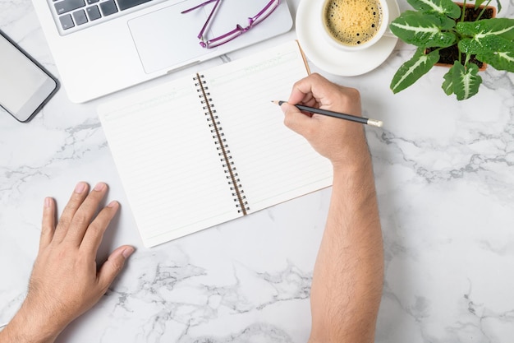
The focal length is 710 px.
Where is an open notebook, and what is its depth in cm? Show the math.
Location: (213, 146)
Edge pixels: (122, 181), (306, 74)
Span in pixels = √((306 − 122)² + (181 − 74)²) = 213 px
Real span ≈ 32.1 cm
Distance from the camera = focal length × real span / span in pixels = 710 × 32.1 / 213 = 107.0 cm
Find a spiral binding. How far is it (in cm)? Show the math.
Location: (222, 145)
Edge pixels: (197, 74), (245, 214)
Span in pixels = √((245 − 197)² + (214 − 74)²) = 148 px
Real span ≈ 22.2 cm
Distance from the camera = focal length × real span / span in pixels = 710 × 22.2 / 148 = 106.5 cm
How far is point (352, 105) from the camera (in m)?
1.005
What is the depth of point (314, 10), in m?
1.029
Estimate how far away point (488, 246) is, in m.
1.072
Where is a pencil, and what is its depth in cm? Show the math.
Location: (335, 114)
Edge pixels: (272, 101), (382, 124)
Span in pixels = √((382 − 272)² + (124 − 101)²) = 112 px
Real span ≈ 14.8 cm
Distance from the camera = focal length × real span / span in pixels = 710 × 14.8 / 112 = 93.8 cm
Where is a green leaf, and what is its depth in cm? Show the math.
Location: (424, 29)
Edge pixels: (390, 25), (454, 34)
Span in pixels = √((454 − 390)² + (34 − 25)²) = 65 px
Real span ≈ 8.4 cm
Distance from the camera = focal length × real span / span in pixels = 710 × 8.4 / 65 = 91.8 cm
